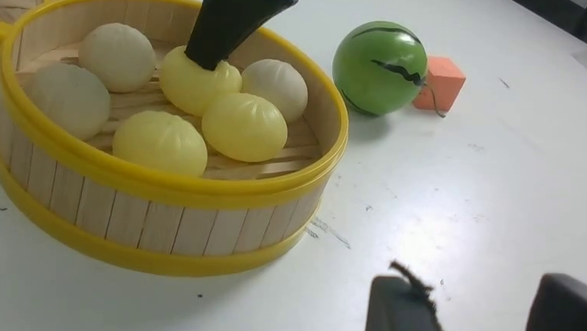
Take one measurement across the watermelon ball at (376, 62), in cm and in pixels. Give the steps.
True span ≈ 7.3 cm
Edge pixels: (355, 29), (405, 105)
Span in the image = √((405 − 355)² + (105 − 29)²) = 91 px
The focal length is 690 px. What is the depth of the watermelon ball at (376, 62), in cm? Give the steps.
Depth = focal length × true span / span in the image = 690 × 7.3 / 91 = 55.4 cm
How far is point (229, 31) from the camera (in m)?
0.429
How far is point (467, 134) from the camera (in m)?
0.608
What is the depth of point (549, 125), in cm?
66.4
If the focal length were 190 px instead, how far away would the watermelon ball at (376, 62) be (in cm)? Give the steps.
Depth = focal length × true span / span in the image = 190 × 7.3 / 91 = 15.2 cm
